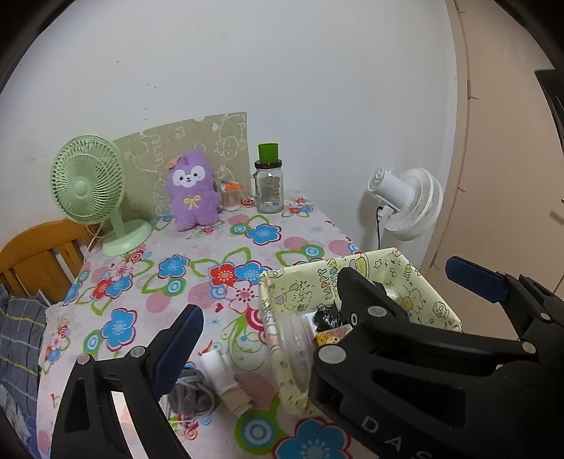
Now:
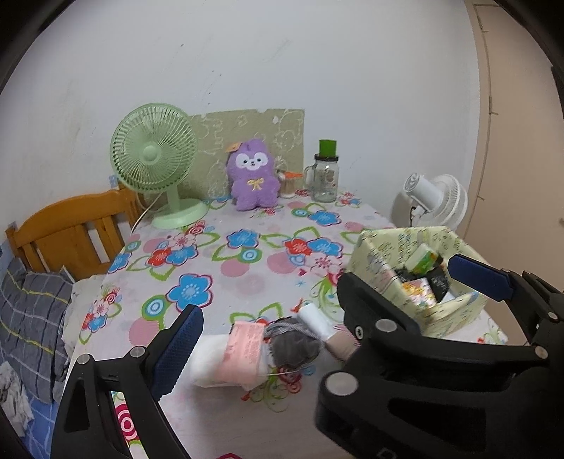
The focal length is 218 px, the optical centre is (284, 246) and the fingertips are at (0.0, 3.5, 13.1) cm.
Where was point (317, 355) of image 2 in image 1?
[207, 409]
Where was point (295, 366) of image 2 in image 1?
[188, 417]
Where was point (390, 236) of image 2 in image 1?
[304, 273]
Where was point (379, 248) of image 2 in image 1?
[291, 288]
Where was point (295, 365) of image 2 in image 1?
[188, 417]
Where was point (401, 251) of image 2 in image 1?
[326, 287]
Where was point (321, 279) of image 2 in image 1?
[237, 316]
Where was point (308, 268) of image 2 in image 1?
[227, 302]
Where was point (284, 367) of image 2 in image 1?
[183, 414]
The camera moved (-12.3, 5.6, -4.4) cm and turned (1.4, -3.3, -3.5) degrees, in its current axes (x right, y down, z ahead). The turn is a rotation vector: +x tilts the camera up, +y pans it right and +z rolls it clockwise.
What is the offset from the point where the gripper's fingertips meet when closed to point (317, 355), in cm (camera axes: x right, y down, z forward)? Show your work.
Same point in image 1: (207, 409)
Lens distortion: too large to triangulate
Depth by eye ≈ 22.6 cm
Right of the camera ≈ 3.8 cm
Down from the camera ≈ 12.4 cm
Offset = (right, down, depth) - fingertips = (3.8, 12.4, 22.6) - (0.0, 3.5, 13.1) = (3.8, 8.9, 9.5) cm
Would the fingertips close on that exact spot? no
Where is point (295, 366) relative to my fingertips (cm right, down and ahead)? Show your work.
Same point in image 1: (188, 417)
Lens distortion: too large to triangulate
Depth by eye ≈ 21.5 cm
Right of the camera ≈ 1.2 cm
Down from the camera ≈ 13.2 cm
Offset = (right, down, depth) - fingertips = (1.2, 13.2, 21.5) - (0.0, 3.5, 13.1) = (1.2, 9.7, 8.4) cm
Would the fingertips close on that exact spot? no
